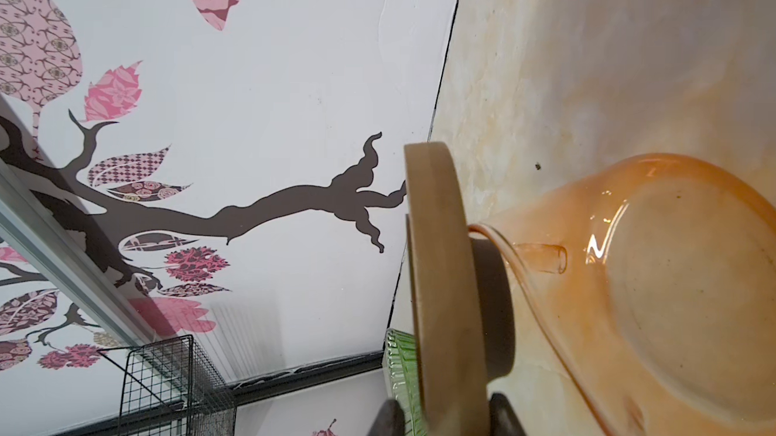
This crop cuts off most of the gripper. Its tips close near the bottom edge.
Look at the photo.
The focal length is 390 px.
Measured left/right from the fingertips, the orange carafe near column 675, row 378 sits 4 inches right.
Only counting the approach direction, the orange carafe is forward of the fingertip plane by 2 inches.
